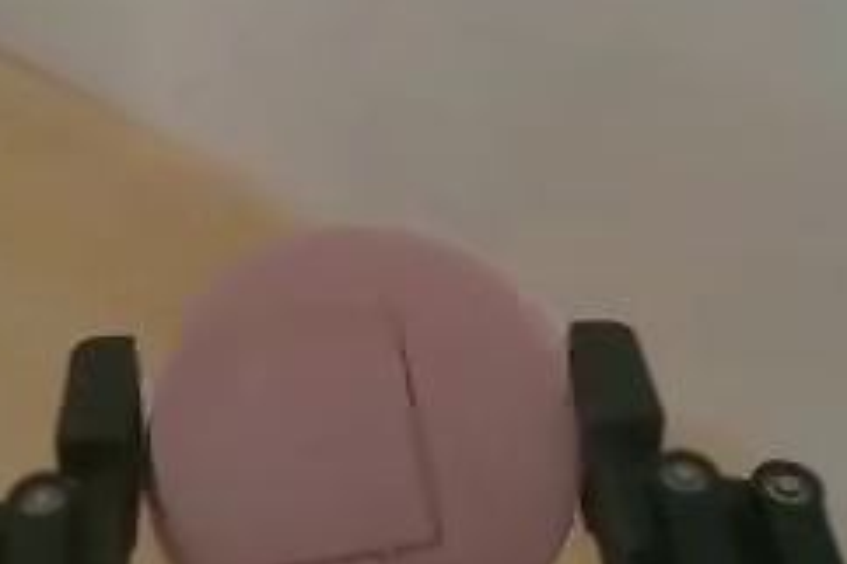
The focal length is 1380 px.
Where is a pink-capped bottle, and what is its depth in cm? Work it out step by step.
Pixel: (362, 488)
Edges: (152, 446), (575, 446)
Span in the image = 575 - 152 = 423 px
Real span ≈ 4.7 cm
Distance = focal length * real span / span in the image = 1380 * 4.7 / 423 = 15.3 cm
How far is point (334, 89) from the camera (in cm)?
30.3
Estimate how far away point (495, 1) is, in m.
0.267
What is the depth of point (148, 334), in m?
0.355
